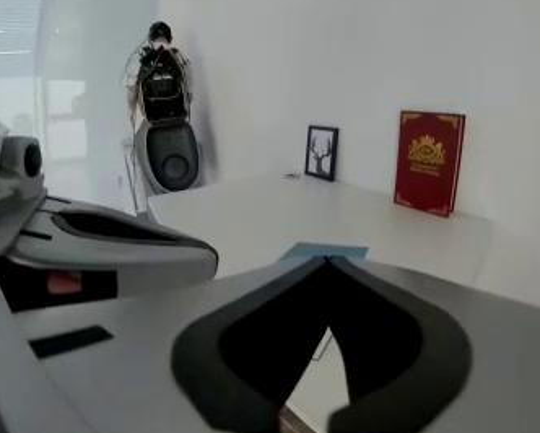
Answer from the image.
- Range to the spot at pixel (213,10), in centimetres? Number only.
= 140.3
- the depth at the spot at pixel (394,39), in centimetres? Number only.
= 52.1
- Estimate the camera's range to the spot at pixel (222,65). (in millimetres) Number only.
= 1430
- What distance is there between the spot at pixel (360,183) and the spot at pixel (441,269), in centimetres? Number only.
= 47.1
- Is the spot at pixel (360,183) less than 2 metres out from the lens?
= yes
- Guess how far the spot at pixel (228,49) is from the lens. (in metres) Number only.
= 1.321
